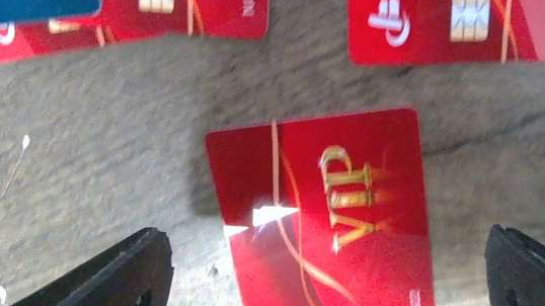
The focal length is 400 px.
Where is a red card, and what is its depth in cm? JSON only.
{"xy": [334, 275], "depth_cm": 10.9}
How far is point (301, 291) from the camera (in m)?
0.11
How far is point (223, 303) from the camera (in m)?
0.11
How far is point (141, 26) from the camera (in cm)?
9.5
